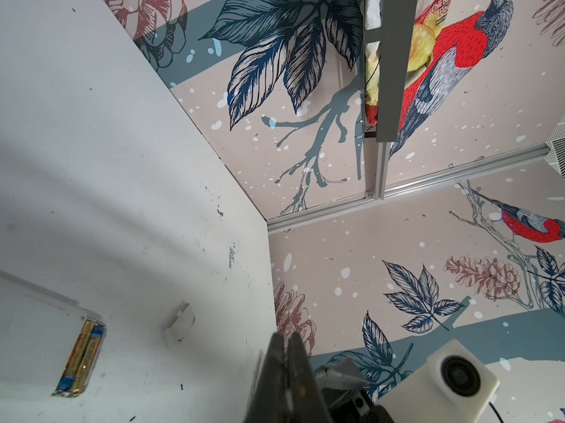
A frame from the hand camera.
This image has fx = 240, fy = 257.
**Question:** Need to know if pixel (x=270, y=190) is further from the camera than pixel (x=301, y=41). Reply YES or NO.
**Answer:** YES

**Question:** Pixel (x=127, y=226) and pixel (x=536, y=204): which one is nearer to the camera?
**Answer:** pixel (x=127, y=226)

